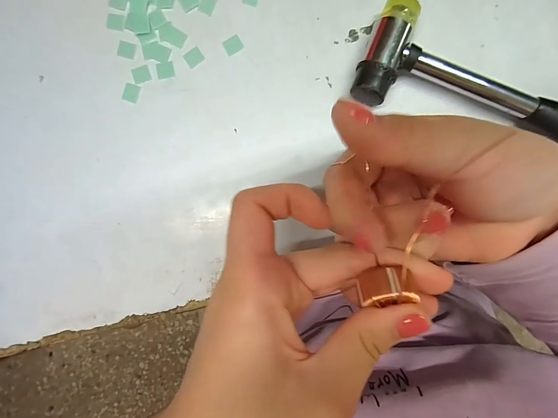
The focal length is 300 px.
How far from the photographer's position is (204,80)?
0.200m

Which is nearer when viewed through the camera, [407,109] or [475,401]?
[475,401]

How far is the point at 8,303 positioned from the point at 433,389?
11.18 inches

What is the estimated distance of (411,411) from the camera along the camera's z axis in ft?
0.538

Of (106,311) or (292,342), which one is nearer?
(292,342)

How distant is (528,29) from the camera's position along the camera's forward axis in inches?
7.54

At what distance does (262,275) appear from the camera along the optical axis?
0.108m

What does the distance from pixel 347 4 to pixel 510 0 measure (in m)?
0.103

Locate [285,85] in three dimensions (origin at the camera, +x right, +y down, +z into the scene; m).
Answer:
(0.004, -0.082, 0.199)

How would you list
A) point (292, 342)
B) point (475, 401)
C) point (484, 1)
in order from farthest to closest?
point (484, 1) > point (475, 401) > point (292, 342)

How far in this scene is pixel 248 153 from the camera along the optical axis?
0.656 feet

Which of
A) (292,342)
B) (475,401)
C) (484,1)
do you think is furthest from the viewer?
(484,1)

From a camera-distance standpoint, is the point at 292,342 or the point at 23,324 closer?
the point at 292,342

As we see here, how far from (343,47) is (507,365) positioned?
0.728 ft

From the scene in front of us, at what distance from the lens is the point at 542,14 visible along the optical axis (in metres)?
0.191

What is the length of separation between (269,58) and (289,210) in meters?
0.124

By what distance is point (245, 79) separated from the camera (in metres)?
0.199

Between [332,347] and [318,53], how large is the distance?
0.583ft

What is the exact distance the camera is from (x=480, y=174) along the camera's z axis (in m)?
0.108

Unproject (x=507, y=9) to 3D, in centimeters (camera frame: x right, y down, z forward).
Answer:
(14.7, -12.8, 19.1)

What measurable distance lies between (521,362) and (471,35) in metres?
0.209

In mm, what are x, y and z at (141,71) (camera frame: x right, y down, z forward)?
(-93, -93, 202)

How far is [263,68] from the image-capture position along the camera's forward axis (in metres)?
0.199
